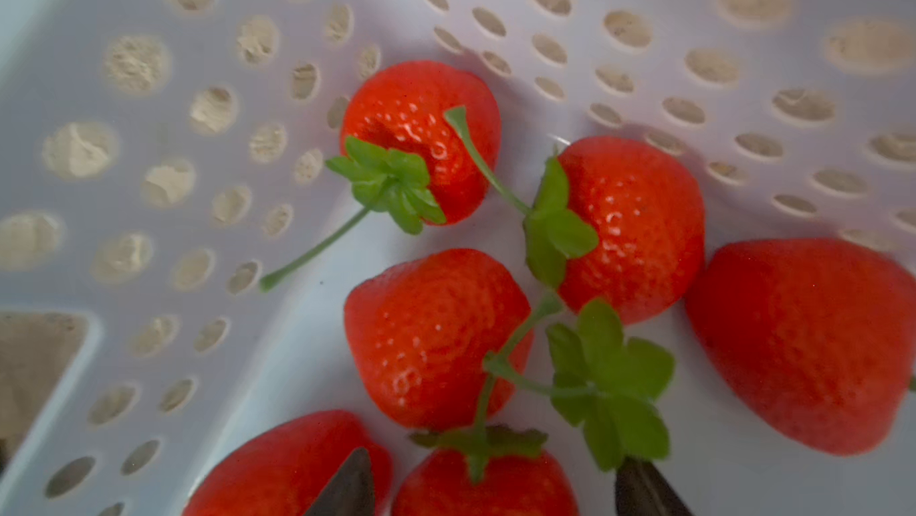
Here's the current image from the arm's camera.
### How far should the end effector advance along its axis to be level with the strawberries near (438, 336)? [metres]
About 0.006 m along the axis.

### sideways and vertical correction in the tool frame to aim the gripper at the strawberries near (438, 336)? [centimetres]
The gripper should go 1.2 cm to the left and 3.0 cm up.

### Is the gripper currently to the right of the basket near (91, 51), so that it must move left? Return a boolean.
True

